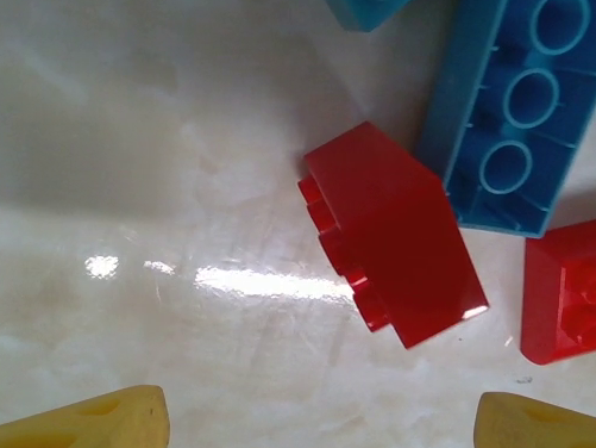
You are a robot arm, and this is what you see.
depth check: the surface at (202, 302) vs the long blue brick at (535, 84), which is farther the surface at (202, 302)
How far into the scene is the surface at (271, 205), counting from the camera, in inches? 5.1in
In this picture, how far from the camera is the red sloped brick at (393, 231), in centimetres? 8.4cm
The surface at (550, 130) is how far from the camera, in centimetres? 11.0cm
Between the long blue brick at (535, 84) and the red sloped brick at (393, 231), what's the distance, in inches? 2.1in
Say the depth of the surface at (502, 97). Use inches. 4.0in
